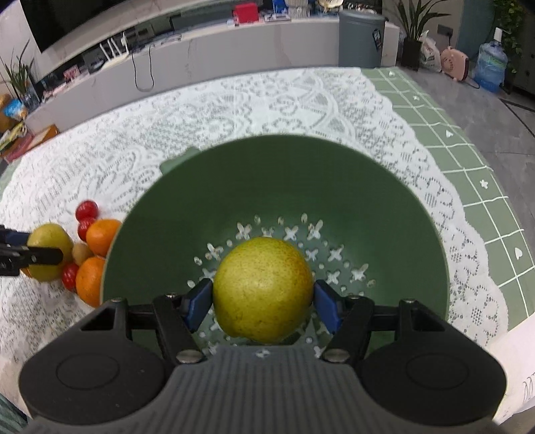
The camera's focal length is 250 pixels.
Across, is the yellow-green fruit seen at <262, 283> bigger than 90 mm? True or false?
false
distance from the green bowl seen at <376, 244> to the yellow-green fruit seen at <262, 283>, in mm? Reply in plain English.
Between the green bowl seen at <376, 244> and the yellow-green fruit seen at <262, 283>, the distance is 100 mm.
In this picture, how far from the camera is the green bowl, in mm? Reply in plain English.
From the viewpoint of this photo, the green bowl is 171 mm away.
